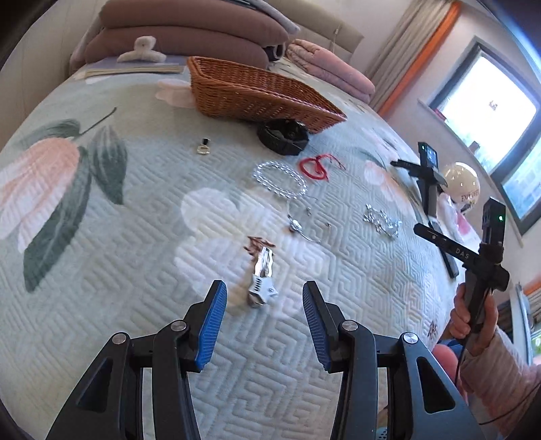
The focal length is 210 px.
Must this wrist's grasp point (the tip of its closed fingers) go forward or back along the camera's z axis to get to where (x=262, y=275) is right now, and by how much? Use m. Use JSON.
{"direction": "forward", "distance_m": 0.035}

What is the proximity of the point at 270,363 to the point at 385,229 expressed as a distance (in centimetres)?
25.9

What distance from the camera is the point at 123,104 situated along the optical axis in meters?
0.221

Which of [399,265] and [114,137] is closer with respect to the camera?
[114,137]

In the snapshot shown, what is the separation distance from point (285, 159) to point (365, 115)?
3.097ft

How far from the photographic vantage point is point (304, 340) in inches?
5.94

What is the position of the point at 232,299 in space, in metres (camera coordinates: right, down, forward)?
(-0.025, 0.050, 0.148)

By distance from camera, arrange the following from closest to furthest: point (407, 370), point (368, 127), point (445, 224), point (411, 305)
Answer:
point (407, 370) < point (411, 305) < point (445, 224) < point (368, 127)

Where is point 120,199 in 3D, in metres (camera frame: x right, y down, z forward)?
(-0.129, -0.028, 0.151)

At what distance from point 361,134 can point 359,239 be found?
1.584ft

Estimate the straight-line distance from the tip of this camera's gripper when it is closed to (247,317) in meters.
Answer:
0.035

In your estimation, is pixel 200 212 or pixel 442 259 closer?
pixel 200 212

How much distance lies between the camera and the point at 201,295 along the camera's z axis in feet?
0.459

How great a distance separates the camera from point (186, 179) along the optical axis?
0.629 feet

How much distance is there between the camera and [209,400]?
0.333 ft

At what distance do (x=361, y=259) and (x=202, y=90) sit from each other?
29.3 cm

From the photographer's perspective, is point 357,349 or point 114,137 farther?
point 114,137

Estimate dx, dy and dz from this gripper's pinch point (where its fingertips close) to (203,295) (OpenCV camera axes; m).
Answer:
(-0.045, 0.012, 0.010)

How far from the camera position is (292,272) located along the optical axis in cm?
18.3

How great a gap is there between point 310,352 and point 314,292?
83mm

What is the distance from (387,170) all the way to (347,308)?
0.438 meters

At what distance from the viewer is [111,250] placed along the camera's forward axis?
0.127m

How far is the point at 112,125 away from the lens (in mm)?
191

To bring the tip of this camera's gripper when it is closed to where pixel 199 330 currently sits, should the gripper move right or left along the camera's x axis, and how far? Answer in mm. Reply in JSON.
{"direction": "left", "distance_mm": 26}

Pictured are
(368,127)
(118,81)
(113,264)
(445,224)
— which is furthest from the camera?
(368,127)

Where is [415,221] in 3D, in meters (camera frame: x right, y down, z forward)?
(0.329, -0.022, 0.376)

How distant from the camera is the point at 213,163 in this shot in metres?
0.219
